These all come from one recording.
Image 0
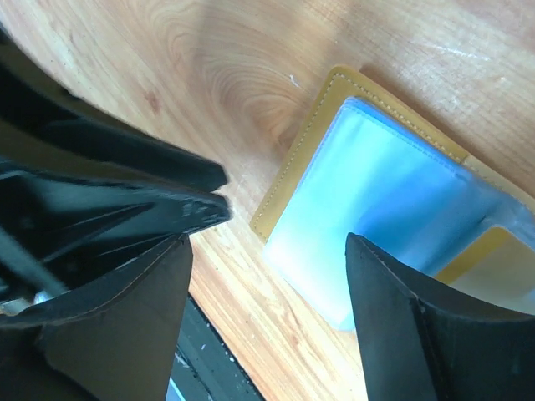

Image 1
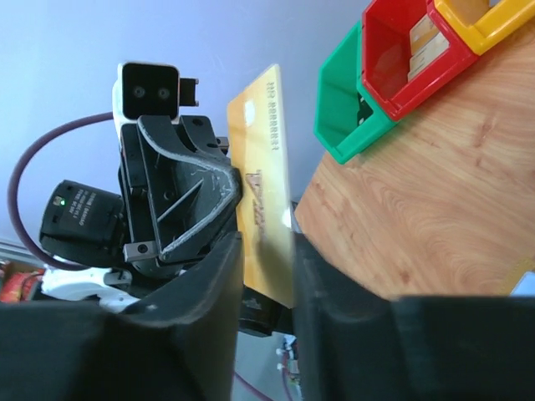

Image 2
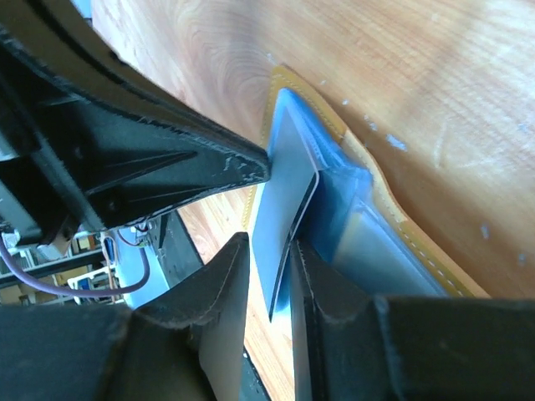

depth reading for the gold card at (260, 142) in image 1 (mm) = 142
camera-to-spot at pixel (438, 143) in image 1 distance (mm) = 412
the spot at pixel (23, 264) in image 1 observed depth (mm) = 737
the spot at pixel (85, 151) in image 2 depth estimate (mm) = 147
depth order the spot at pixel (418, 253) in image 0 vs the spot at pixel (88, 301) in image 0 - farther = spot at pixel (418, 253) in image 0
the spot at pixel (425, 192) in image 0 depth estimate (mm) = 128
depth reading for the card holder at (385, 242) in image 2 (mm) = 119
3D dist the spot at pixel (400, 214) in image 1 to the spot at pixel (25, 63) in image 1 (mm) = 639
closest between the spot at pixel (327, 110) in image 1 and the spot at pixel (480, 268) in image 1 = spot at pixel (480, 268) in image 1
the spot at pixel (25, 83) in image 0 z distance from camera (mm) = 140
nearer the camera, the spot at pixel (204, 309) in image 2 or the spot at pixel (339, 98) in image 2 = spot at pixel (204, 309) in image 2
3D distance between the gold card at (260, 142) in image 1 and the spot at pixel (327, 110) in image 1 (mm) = 468
